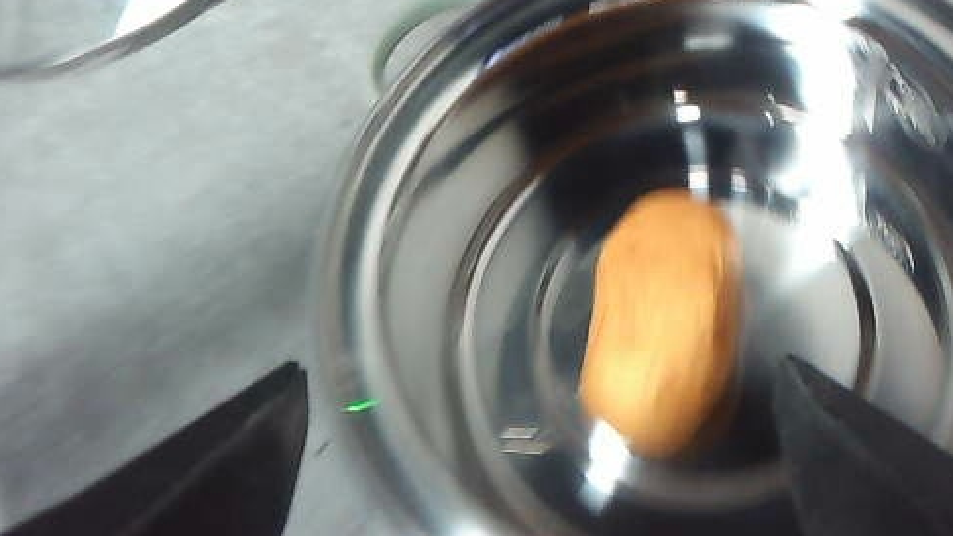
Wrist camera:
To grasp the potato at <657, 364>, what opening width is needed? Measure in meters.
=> 0.049
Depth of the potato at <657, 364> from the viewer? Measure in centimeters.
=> 29.4
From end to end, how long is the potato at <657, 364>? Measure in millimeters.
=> 93
